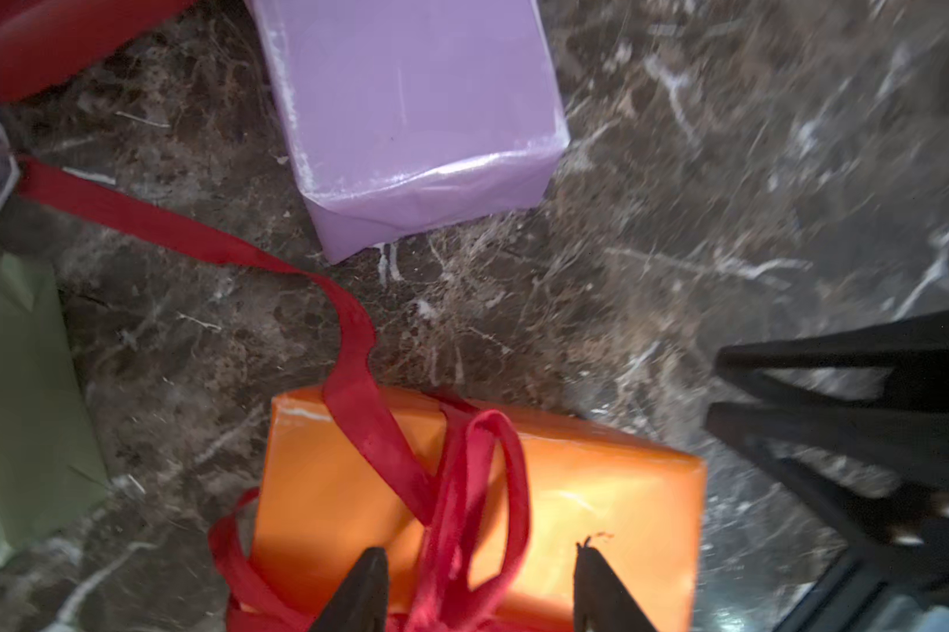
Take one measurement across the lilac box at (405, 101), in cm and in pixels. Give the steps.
Actual span ≈ 12.6 cm
Edge pixels: (285, 133), (551, 63)
Span in pixels = √((551 − 285)² + (133 − 63)²) = 275 px
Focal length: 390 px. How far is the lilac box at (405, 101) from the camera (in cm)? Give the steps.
Depth = focal length × actual span ÷ span in pixels = 390 × 12.6 ÷ 275 = 17.9 cm
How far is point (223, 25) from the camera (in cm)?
23.3
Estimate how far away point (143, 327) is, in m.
0.23
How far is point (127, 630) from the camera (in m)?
0.22
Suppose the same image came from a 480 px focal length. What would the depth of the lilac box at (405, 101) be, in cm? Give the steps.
Depth = focal length × actual span ÷ span in pixels = 480 × 12.6 ÷ 275 = 22.0 cm
